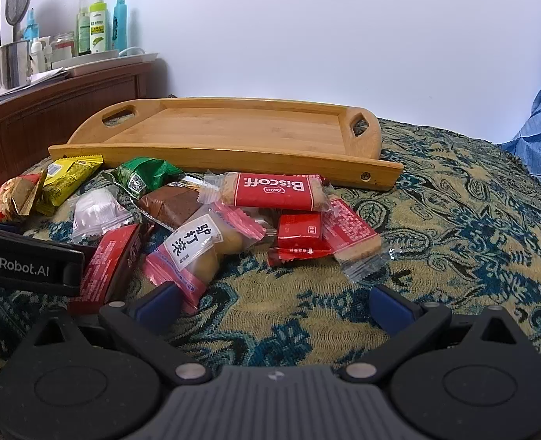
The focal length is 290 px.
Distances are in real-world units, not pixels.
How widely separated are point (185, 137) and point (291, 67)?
414 mm

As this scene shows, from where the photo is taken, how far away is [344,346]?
0.414 ft

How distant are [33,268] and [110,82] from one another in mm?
580

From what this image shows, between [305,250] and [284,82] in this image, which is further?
[284,82]

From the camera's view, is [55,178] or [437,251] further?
[55,178]

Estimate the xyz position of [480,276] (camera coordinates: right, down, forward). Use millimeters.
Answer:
(141, 39, 157)

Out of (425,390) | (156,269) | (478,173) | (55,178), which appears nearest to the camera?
(425,390)

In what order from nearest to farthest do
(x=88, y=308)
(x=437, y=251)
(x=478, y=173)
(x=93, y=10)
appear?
(x=88, y=308), (x=437, y=251), (x=478, y=173), (x=93, y=10)

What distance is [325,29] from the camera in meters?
0.550

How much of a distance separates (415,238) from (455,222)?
56 millimetres

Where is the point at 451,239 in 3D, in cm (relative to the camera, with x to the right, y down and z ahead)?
(13.4, 1.5, 18.7)

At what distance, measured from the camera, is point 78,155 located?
0.267 metres

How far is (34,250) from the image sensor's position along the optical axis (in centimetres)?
8.6

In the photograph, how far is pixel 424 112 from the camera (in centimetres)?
58.7

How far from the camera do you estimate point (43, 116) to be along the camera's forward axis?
1.193 ft

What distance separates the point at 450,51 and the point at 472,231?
1.812 ft

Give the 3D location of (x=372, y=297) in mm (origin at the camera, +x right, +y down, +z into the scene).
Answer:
(49, 37, 131)

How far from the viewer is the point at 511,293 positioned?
14.2cm

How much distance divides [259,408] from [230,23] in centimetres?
75.0

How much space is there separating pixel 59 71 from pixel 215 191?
491 mm

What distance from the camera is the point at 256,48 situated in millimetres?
610

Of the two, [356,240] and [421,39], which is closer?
[356,240]

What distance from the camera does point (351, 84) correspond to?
0.604 m
